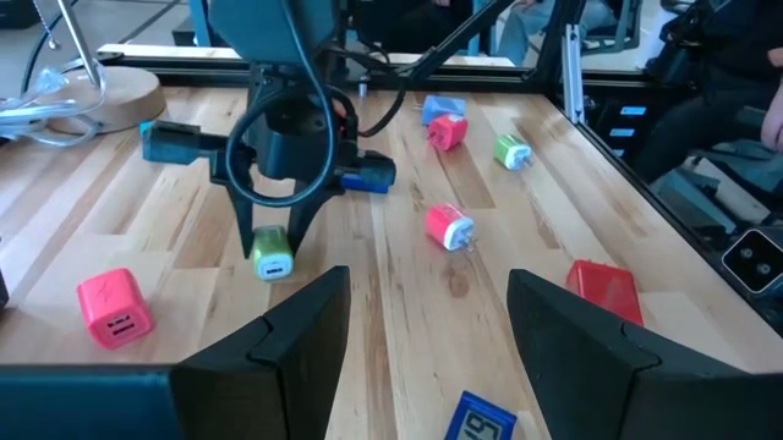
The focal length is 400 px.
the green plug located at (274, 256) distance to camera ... 0.313 m
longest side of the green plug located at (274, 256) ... 0.044 m
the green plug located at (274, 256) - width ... 0.029 m
